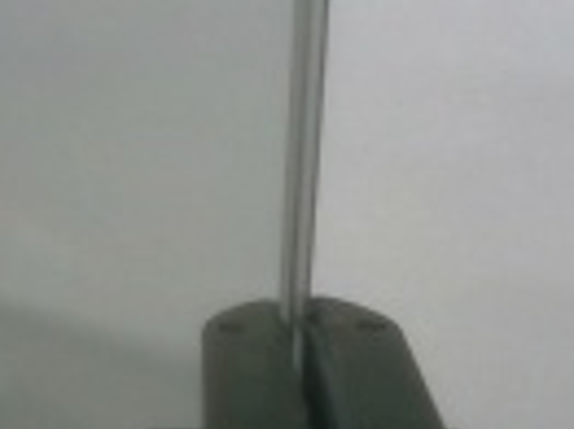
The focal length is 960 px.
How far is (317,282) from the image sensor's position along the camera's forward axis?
210 mm

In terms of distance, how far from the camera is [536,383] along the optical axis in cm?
18.1

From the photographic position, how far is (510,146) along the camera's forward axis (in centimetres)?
21.5

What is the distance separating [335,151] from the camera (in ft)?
0.758

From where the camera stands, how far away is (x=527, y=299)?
0.629 ft

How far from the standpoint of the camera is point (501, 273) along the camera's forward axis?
7.76 inches

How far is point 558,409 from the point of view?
6.93 inches

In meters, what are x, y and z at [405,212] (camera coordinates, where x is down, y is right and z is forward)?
(0.000, 0.025, 0.214)

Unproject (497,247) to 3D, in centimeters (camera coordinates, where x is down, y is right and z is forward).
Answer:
(0.7, 4.3, 20.1)

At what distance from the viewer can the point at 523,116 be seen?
21.9 cm

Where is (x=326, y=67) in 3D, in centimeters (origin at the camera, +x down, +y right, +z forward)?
(-3.6, 0.9, 24.8)

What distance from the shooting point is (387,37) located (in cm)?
24.8
